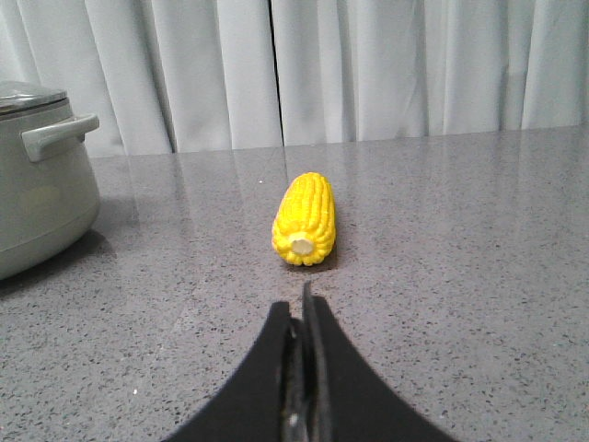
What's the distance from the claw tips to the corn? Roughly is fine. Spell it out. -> two hundred thirty-two millimetres
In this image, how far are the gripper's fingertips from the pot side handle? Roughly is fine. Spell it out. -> three hundred thirty-one millimetres
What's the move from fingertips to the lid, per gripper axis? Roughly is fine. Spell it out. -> left by two hundred twenty-two millimetres, then up by twenty-five millimetres, then forward by two hundred eighty-one millimetres
